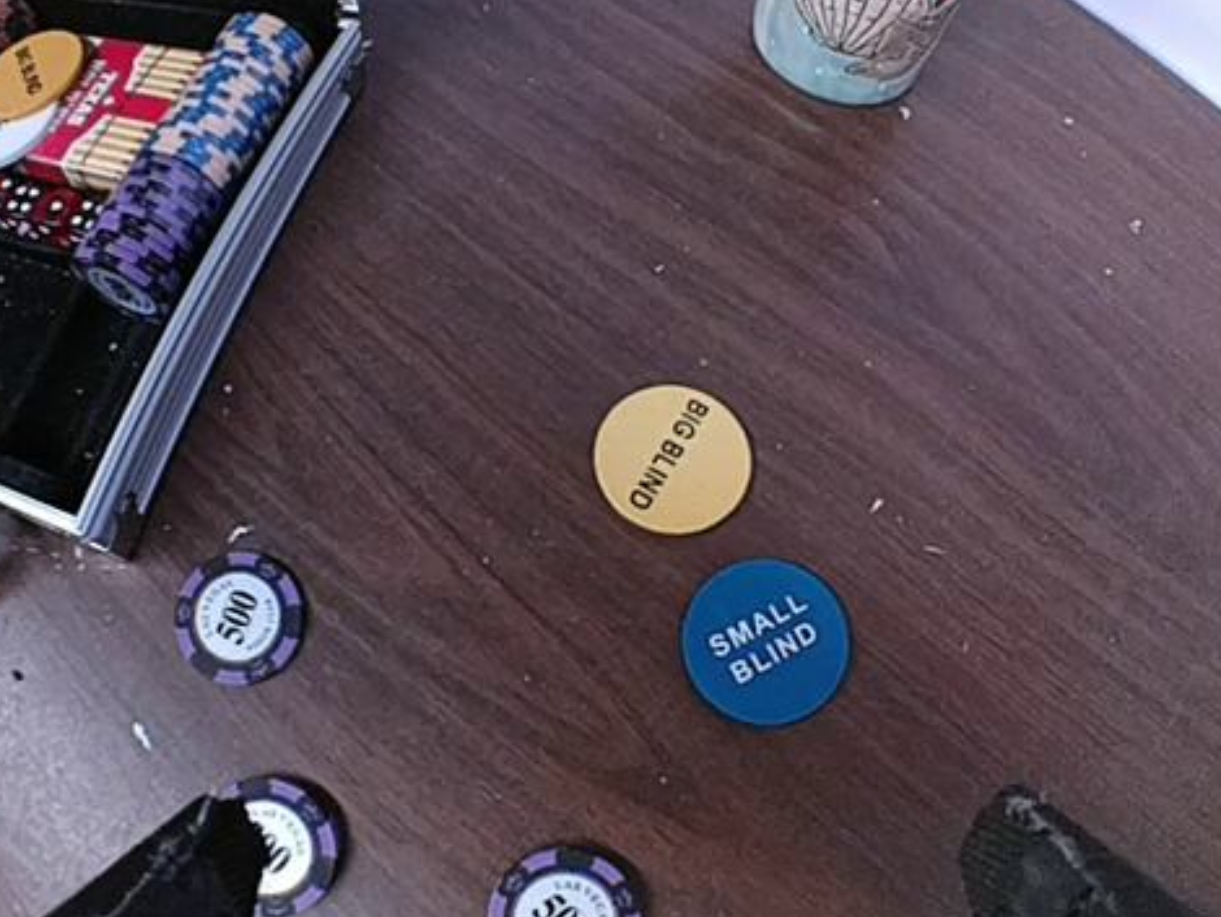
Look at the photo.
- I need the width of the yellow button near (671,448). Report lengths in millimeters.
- 48 mm.
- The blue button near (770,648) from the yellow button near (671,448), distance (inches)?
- 2.6 in.
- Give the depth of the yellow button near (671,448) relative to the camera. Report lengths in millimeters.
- 267 mm.
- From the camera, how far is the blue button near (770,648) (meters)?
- 0.241 m.
